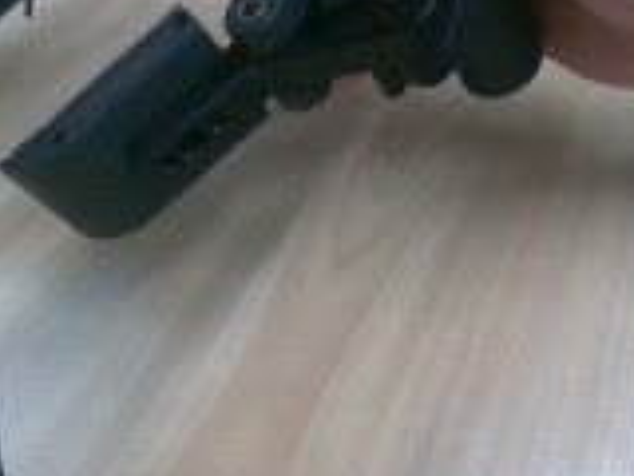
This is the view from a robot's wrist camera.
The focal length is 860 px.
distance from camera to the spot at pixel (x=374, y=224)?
Looks like 24.3 centimetres.

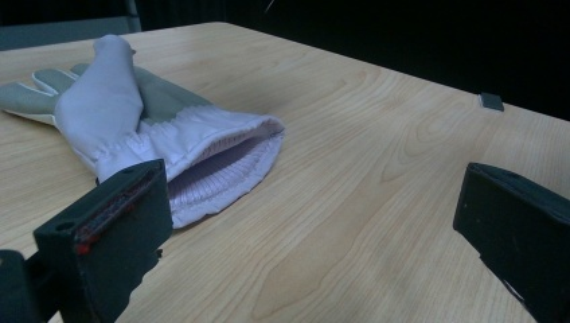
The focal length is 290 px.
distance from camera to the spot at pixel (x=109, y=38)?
Looks like 24.0 centimetres.

